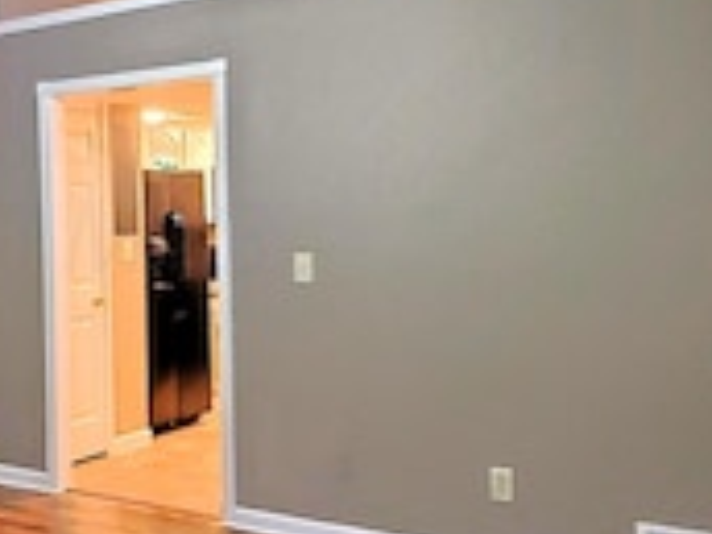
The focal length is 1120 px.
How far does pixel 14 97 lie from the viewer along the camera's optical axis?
5326 mm

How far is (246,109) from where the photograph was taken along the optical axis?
4.78 m

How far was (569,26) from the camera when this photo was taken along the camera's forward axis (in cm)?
423

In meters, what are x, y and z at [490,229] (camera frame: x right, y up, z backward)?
(0.43, 0.14, -4.39)

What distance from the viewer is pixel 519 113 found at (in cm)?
432

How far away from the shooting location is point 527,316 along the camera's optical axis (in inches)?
171

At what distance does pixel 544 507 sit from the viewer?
4371 mm

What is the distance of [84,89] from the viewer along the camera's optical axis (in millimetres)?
5164

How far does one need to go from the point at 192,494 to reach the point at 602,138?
2488mm

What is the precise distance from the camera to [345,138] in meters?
4.61

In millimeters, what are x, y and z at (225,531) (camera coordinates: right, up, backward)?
(-564, -1118, -4812)

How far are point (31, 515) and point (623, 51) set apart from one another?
3.02 metres

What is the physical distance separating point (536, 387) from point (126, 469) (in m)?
2.41

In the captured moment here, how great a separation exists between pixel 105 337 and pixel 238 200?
5.38 ft

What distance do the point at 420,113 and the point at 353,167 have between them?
1.08 feet

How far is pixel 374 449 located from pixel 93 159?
2.36m

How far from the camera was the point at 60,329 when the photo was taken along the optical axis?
537 centimetres

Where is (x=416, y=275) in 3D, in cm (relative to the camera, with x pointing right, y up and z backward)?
(18, -3, -452)
